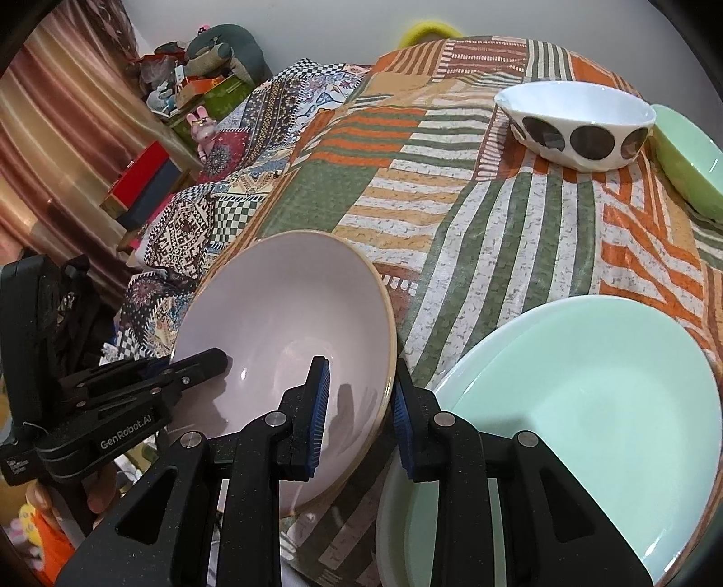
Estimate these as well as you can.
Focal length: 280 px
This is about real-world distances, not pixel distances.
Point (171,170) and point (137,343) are 65.2 cm apart.
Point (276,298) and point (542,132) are 21.1 cm apart.
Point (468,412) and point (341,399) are 6.7 cm apart.
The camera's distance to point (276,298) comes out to 17.7 cm.
